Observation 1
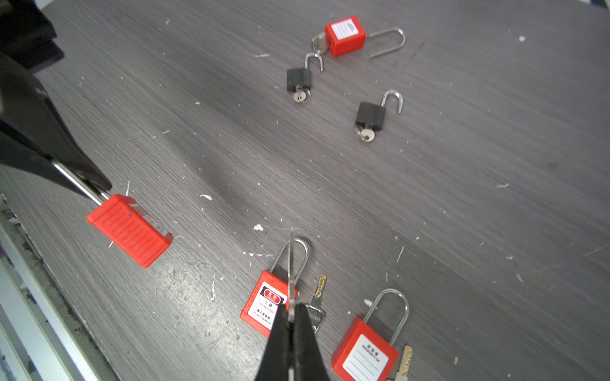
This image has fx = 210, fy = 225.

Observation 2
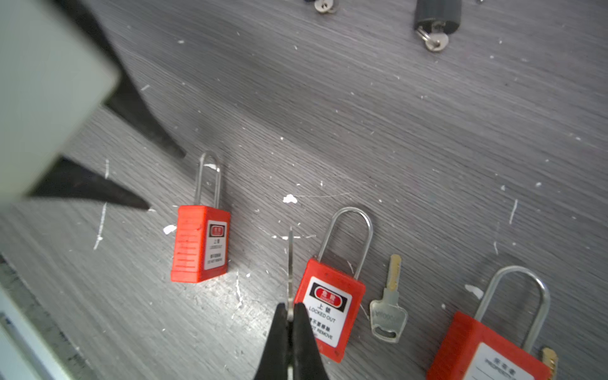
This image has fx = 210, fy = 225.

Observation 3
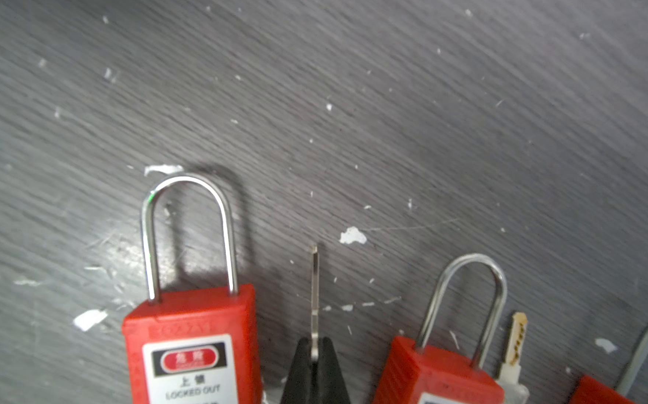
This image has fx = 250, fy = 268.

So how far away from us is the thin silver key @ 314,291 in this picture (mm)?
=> 95 millimetres
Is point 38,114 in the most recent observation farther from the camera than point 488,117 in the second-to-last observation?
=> no
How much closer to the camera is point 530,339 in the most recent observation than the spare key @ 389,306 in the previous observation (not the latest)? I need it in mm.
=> 25 millimetres
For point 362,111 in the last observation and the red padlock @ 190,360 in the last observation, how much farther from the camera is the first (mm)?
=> 26 millimetres
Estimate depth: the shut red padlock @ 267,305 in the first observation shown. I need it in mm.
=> 201 millimetres
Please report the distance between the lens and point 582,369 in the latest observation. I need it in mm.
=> 123 millimetres
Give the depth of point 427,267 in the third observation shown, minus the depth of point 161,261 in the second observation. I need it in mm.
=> -68 millimetres
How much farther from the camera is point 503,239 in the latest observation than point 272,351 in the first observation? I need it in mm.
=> 48 millimetres
